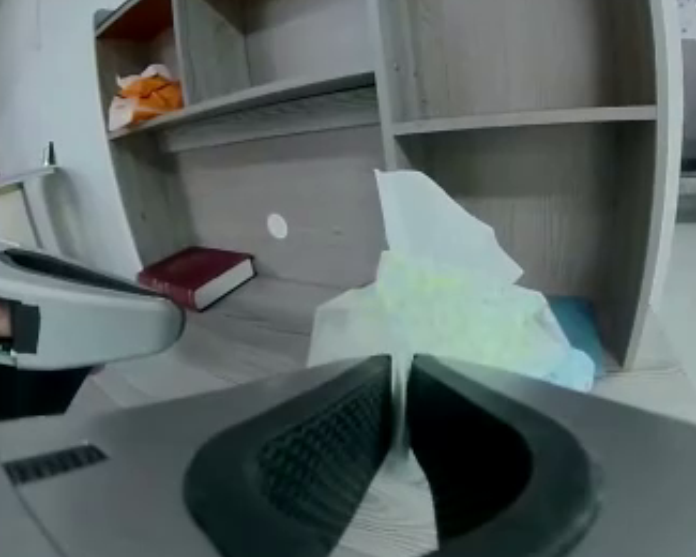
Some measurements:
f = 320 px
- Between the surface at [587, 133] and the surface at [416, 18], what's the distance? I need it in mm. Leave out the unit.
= 261
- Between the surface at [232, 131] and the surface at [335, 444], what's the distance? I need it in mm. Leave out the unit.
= 587
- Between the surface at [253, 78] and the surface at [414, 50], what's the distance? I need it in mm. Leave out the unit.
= 296
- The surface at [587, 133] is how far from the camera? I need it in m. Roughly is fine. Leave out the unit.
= 0.29
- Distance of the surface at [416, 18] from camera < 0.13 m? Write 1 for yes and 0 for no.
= 0
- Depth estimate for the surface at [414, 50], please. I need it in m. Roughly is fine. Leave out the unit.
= 0.32
